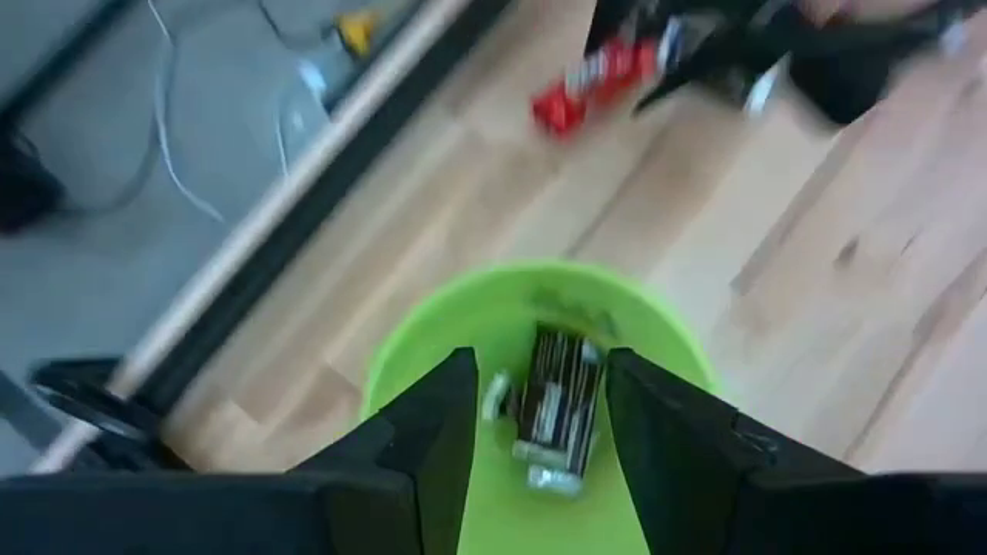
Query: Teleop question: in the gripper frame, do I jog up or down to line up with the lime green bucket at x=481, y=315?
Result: down
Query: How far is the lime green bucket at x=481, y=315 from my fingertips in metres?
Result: 0.146 m
